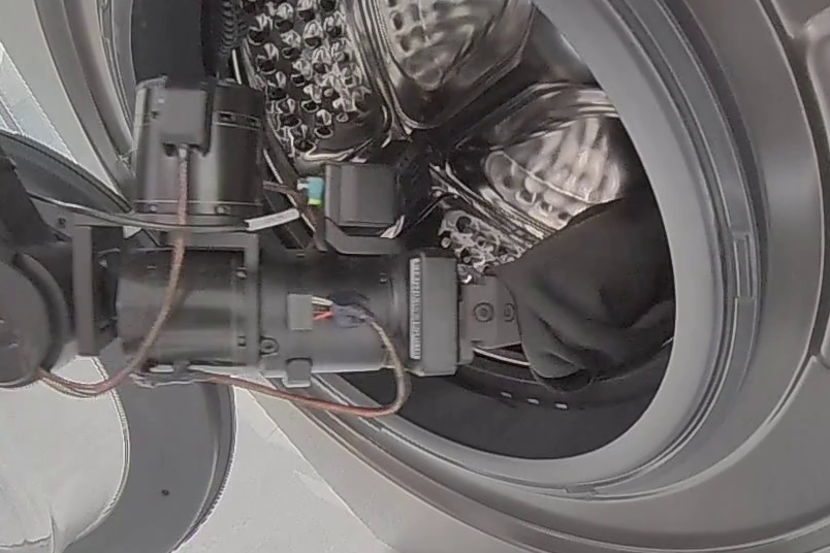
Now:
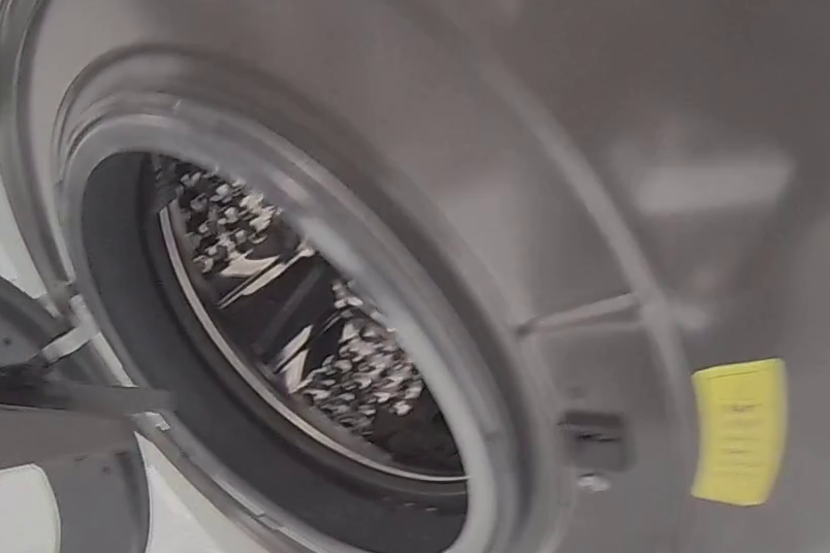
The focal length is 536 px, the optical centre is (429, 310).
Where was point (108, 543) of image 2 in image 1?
[188, 458]
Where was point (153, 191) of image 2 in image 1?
[227, 23]
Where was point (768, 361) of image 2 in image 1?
out of view
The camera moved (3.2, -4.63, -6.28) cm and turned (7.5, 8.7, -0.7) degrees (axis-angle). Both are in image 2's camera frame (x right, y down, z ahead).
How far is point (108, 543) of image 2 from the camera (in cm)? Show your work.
Same point in image 1: (188, 458)
Lens distortion: too large to triangulate
Estimated depth ≈ 41.1 cm
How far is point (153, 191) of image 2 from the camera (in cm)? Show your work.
Same point in image 1: (227, 23)
Lens distortion: too large to triangulate
Estimated depth ≈ 32.2 cm
